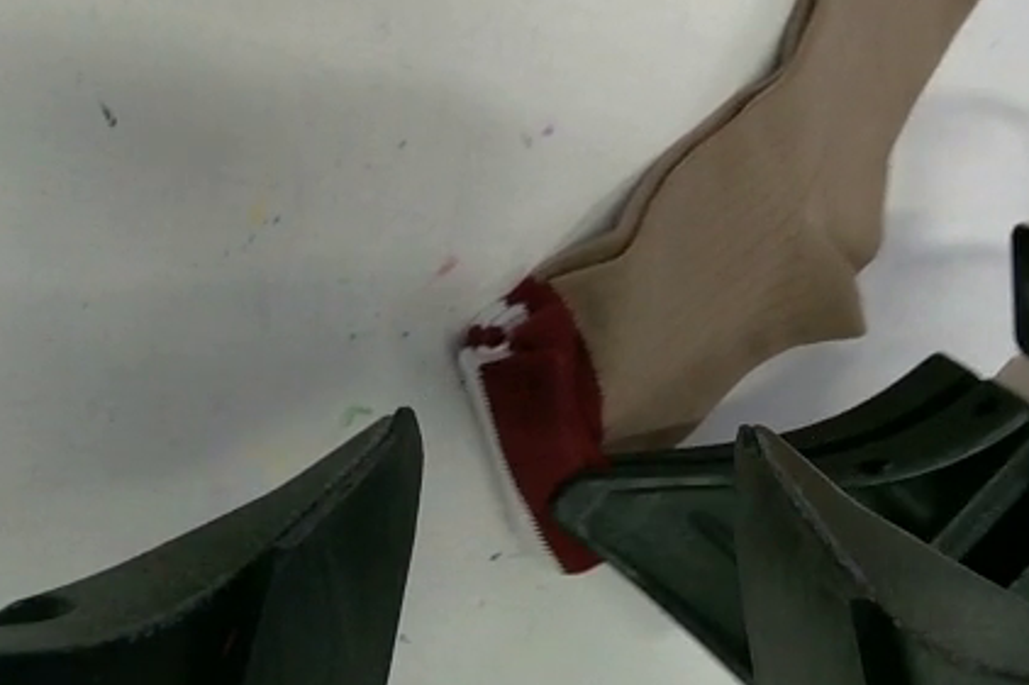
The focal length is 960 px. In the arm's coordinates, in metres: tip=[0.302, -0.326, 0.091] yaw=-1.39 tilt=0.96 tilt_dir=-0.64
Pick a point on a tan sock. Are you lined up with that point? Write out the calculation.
Tan sock: pixel (810, 201)
Spot straight below the gripper: (318, 336)
Offset right in the image ≈ 0.165 m
Offset up in the image ≈ 0.013 m
Image right, in the arm's axes = (cos(yaw), sin(yaw)) = (cos(-1.39), sin(-1.39)) = (0.180, -0.984)
Image up, in the arm's axes = (-sin(yaw), cos(yaw)) = (0.984, 0.180)
Move = offset right × image right + offset up × image up = 0.165 × (0.180, -0.984) + 0.013 × (0.984, 0.180) = (0.042, -0.160) m
New position = tip + move = (0.302, -0.326) + (0.042, -0.160) = (0.344, -0.486) m
Distance to move = √(0.042² + (-0.160)²) = 0.165 m
Lined up (within 0.02 m)? 0.165 ≥ 0.02, so no
